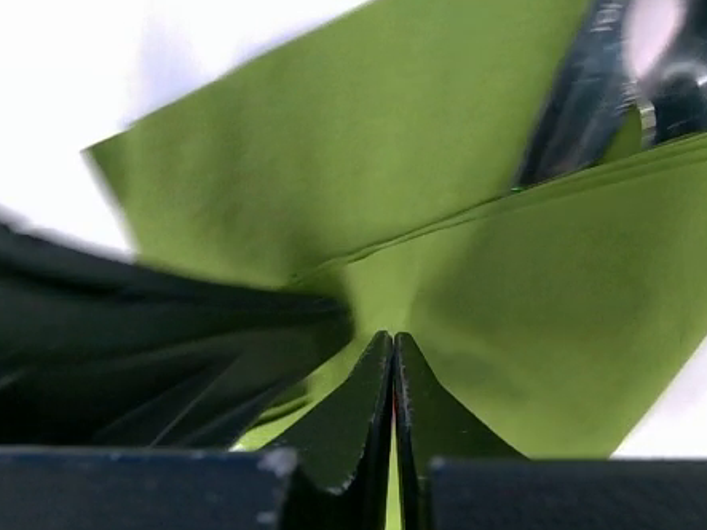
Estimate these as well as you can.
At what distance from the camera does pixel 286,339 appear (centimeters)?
15.2

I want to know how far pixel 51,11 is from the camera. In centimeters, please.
19.5

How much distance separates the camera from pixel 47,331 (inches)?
4.3

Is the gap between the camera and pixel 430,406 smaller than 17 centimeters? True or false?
True.

